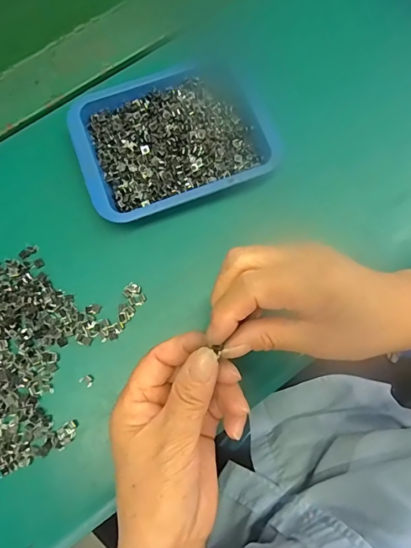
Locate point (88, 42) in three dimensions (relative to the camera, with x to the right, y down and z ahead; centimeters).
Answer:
(-10.9, -21.5, 36.9)

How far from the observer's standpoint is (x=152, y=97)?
34.0cm

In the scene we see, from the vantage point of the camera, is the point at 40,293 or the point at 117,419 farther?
the point at 40,293

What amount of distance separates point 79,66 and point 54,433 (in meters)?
0.31

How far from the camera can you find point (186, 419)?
0.22 metres

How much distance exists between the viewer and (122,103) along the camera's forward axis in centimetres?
34.1

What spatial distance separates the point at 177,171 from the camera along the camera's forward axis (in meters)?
0.32

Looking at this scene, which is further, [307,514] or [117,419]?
[307,514]

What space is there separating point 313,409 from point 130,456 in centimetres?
29.3

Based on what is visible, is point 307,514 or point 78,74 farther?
point 78,74

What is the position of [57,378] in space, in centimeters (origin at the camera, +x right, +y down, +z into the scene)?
(-11.1, 7.9, 30.0)

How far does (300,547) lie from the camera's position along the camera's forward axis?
241mm

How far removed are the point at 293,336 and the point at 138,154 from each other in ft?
0.65

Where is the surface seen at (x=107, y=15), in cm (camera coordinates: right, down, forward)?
(-9.6, -25.4, 39.1)

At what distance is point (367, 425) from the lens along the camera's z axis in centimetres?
39.8

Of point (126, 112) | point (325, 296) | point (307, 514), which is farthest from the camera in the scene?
point (126, 112)

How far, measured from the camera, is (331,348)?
0.736 feet

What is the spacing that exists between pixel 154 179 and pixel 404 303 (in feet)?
0.66

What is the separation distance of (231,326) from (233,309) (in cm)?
1.1

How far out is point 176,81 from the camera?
34.5cm

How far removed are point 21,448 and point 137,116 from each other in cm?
27.3

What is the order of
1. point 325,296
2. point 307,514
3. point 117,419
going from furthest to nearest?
point 307,514 > point 117,419 > point 325,296

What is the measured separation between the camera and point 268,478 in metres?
0.38
